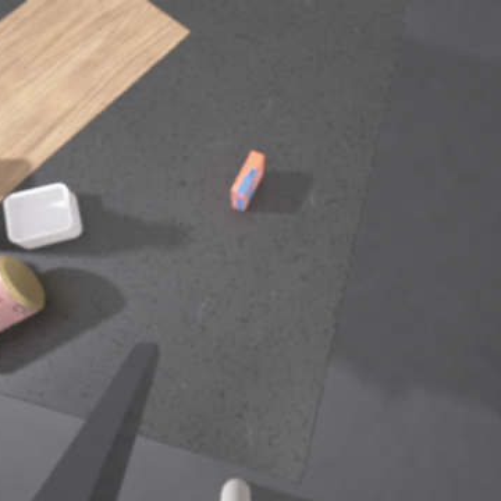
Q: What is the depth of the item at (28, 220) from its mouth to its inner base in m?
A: 0.02 metres.
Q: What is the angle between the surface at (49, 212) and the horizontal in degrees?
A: 0°.
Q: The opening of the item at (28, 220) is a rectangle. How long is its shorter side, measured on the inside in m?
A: 0.05 metres.
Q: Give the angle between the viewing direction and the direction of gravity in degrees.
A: 17°.
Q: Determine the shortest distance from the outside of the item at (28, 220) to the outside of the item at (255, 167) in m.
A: 0.18 metres.
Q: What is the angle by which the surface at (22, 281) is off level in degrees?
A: 90°.
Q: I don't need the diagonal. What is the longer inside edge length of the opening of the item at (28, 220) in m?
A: 0.06 metres.
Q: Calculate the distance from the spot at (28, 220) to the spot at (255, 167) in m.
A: 0.28 metres.
